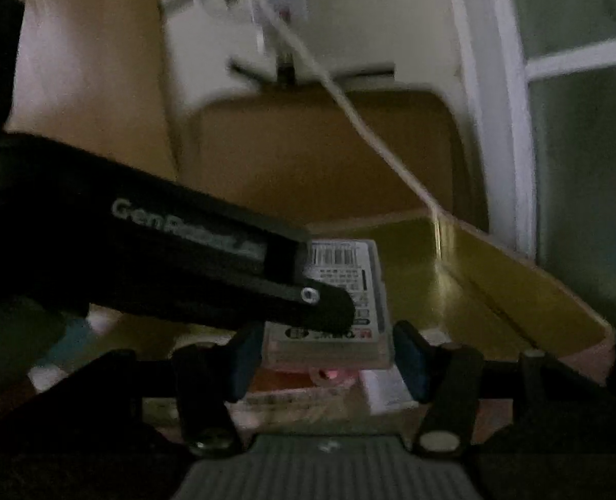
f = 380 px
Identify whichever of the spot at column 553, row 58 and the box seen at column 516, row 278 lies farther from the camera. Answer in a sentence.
Ranking the spot at column 553, row 58 and the box seen at column 516, row 278 by depth, the farther comes out as the spot at column 553, row 58.
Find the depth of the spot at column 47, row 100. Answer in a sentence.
The camera sees the spot at column 47, row 100 at a depth of 0.44m.
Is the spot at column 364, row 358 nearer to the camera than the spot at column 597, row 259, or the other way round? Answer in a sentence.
Between the spot at column 597, row 259 and the spot at column 364, row 358, the one more in the foreground is the spot at column 364, row 358.
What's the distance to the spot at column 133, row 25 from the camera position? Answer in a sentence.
From the look of it, the spot at column 133, row 25 is 0.42m from the camera.
